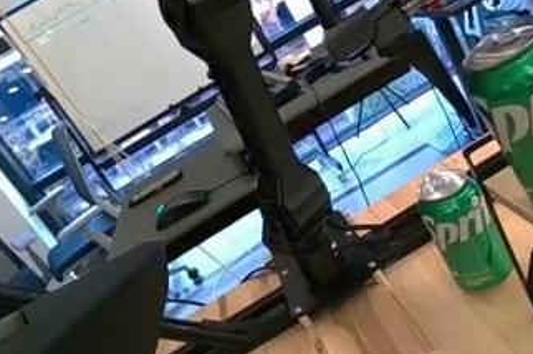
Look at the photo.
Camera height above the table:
381 mm.
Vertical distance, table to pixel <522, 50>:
271 mm.
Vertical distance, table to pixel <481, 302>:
0 mm.
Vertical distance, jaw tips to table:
323 mm.
